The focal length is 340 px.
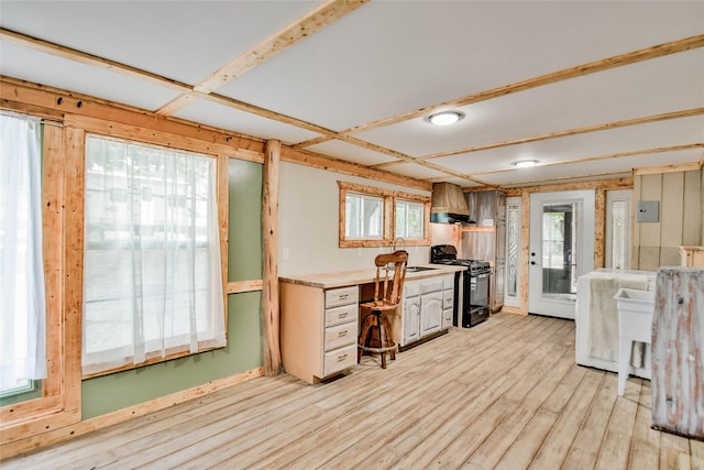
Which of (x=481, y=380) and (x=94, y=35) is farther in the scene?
(x=481, y=380)

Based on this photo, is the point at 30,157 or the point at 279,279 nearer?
the point at 30,157

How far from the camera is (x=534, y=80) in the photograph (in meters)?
2.08

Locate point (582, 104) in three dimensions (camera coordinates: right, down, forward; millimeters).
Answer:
(1619, -920, 2418)

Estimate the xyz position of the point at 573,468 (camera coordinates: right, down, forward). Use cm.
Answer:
(134, 141, 208)

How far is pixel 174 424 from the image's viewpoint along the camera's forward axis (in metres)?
2.56

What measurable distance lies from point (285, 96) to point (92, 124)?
1.40 metres

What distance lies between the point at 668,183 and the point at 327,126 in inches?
179

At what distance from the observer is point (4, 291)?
6.99 feet

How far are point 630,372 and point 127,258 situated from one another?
4.75 metres

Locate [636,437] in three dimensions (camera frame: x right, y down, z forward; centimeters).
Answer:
(200, 142, 242)

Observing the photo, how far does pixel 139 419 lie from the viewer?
2.60 metres

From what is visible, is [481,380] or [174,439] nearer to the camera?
[174,439]

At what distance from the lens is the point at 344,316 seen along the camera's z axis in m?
3.39

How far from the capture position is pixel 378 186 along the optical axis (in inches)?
192

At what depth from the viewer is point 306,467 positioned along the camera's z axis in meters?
2.07

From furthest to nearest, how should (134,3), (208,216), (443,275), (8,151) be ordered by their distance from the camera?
(443,275), (208,216), (8,151), (134,3)

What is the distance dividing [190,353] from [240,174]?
1665mm

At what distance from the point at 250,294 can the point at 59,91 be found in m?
2.11

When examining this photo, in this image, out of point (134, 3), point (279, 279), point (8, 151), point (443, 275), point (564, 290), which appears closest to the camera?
point (134, 3)

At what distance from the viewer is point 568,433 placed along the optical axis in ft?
8.06

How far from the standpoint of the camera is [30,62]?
1.95 meters

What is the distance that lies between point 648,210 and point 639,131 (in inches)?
88.2
